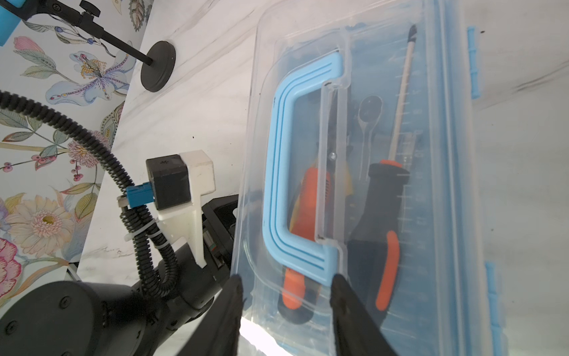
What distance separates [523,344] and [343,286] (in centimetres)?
19.1

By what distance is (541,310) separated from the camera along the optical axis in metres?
0.170

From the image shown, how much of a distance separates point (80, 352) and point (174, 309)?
0.251 feet

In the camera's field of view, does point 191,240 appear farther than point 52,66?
No

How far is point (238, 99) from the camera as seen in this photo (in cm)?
36.1

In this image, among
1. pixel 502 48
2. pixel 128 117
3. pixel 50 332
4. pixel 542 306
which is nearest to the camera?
pixel 50 332

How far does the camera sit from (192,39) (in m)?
0.457

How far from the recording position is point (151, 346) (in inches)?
7.39

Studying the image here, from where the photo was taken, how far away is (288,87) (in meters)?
0.156

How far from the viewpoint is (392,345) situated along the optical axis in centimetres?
14.1

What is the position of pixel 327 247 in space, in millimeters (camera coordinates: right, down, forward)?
(24, 36, 130)

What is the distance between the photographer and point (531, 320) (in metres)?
0.172

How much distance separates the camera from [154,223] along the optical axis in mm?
182

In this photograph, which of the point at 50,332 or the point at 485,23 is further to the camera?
the point at 485,23

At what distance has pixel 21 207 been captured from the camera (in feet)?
1.672

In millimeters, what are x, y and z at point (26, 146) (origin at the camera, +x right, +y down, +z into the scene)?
(-575, -66, 495)

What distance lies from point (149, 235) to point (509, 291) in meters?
0.283

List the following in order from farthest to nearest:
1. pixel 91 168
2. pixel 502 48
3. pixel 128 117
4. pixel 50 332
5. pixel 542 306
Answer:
1. pixel 91 168
2. pixel 128 117
3. pixel 502 48
4. pixel 542 306
5. pixel 50 332

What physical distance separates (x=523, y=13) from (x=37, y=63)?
2.690ft

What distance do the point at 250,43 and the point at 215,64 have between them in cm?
8.4

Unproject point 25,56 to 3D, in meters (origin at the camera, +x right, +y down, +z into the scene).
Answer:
(-0.556, -0.245, 0.462)

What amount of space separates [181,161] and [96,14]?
439mm

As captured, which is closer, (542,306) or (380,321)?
(380,321)
